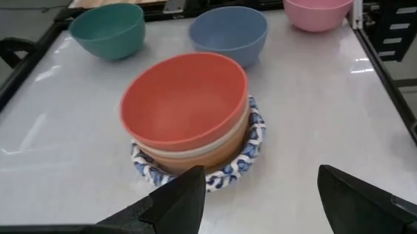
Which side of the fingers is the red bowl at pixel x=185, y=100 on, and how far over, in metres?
Left by 0.092 m
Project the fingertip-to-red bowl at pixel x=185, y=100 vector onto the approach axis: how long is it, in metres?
Approximately 0.261 m
